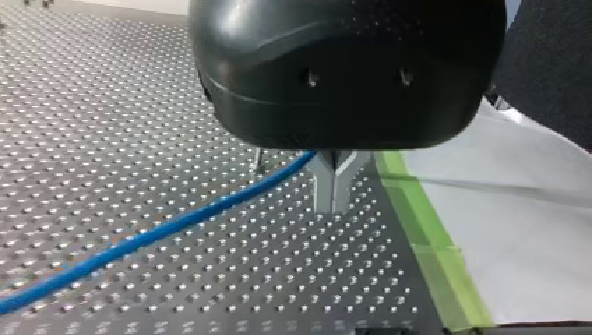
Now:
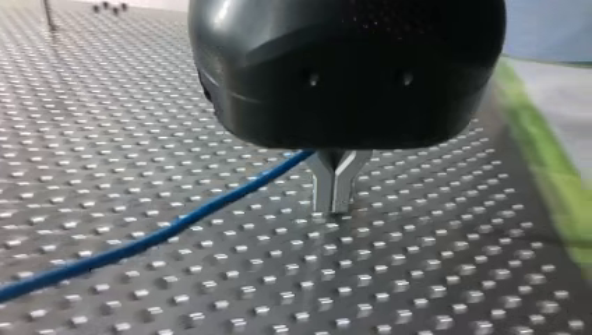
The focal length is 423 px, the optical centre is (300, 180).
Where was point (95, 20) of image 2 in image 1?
[31, 14]
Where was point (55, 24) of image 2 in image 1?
[1, 22]
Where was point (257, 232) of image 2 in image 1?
[218, 183]
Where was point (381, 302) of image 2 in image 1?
[287, 212]
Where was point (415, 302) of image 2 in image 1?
[303, 211]
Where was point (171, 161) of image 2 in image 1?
[151, 142]
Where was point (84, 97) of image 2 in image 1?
[66, 95]
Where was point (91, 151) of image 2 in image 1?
[95, 138]
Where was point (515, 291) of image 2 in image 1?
[351, 203]
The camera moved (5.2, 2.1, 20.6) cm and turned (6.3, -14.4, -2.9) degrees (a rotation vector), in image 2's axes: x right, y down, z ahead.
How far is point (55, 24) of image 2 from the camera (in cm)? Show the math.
In image 1: (1, 22)
Lens distortion: small
With the camera's turn undone = (1, 22) rotated by (-6.3, 14.4, 2.9) degrees = (151, 79)
Parallax in x = 151 - 55 = 96 px
Pixels from centre = 151 - 300 = -149 px
Depth = (focal length * move right - pixels from centre * move ahead) / parallax = (423 * 5.2 - (-149) * 20.6) / 96 = (2199.6 - (-3069.4)) / 96 = 5269 / 96 = 54.9 cm
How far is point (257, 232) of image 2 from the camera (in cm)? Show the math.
In image 1: (218, 183)
Lens distortion: small
With the camera's turn undone = (218, 183) rotated by (-6.3, 14.4, 2.9) degrees = (324, 228)
Parallax in x = 324 - 257 = 67 px
Pixels from centre = 324 - 300 = 24 px
Depth = (focal length * move right - pixels from centre * move ahead) / parallax = (423 * 5.2 - 24 * 20.6) / 67 = (2199.6 - 494.4) / 67 = 1705.2 / 67 = 25.5 cm
